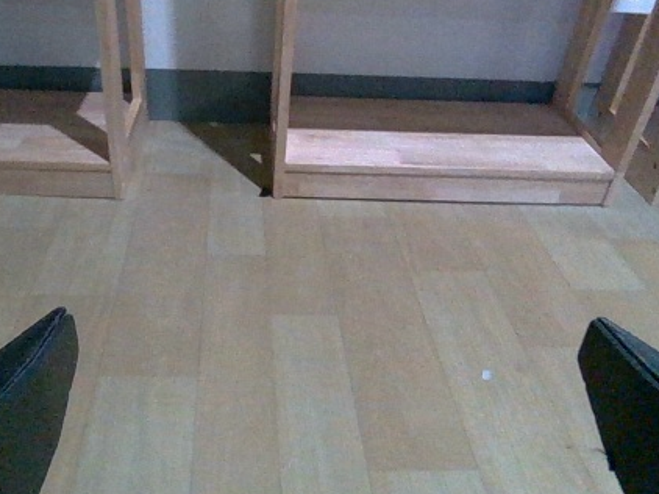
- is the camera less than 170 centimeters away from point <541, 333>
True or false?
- True.
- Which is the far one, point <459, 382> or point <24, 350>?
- Point <459, 382>.
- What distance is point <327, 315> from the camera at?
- Roughly 87 centimeters.
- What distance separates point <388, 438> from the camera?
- Roughly 72 centimeters.
